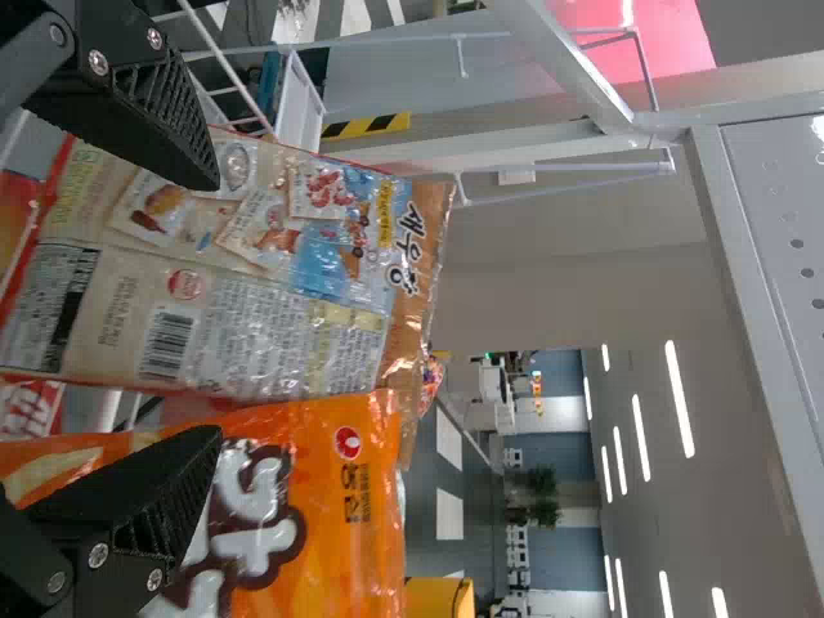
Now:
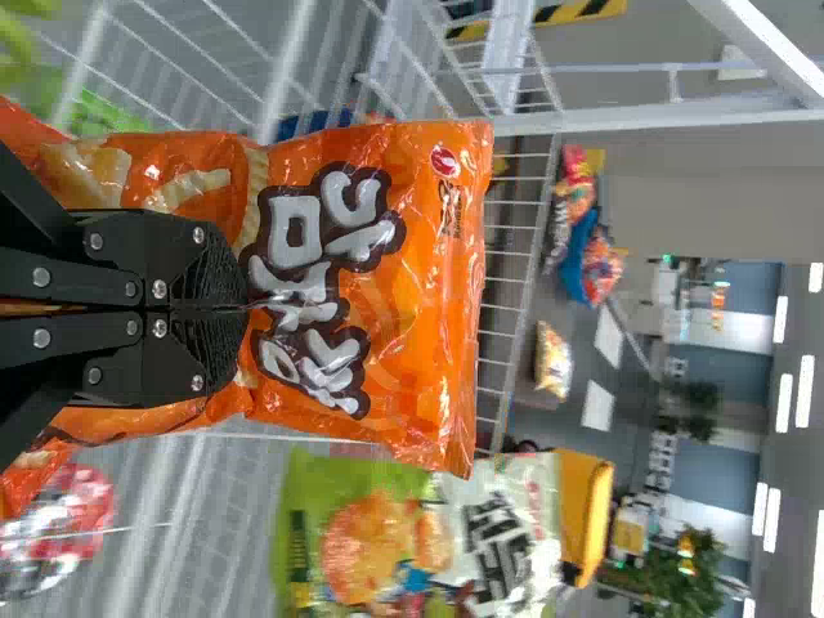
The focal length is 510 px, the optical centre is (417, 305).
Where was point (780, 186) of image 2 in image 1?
[569, 276]
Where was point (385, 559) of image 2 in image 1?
out of view
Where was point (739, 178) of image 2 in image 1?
[534, 271]
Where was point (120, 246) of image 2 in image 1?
moved
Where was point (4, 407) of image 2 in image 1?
on the gripper
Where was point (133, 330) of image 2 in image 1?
moved
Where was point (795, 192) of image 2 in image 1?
[582, 281]
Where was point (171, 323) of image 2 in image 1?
moved
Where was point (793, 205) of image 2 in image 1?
[583, 293]
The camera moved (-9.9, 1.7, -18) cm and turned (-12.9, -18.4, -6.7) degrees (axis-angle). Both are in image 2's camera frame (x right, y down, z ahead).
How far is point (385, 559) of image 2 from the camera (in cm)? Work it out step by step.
Match in image 1: out of view, so can't triangulate
Depth ~ 35.0 cm
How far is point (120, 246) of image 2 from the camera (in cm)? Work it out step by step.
Match in image 1: it moved, so can't triangulate
Depth ~ 12.1 cm
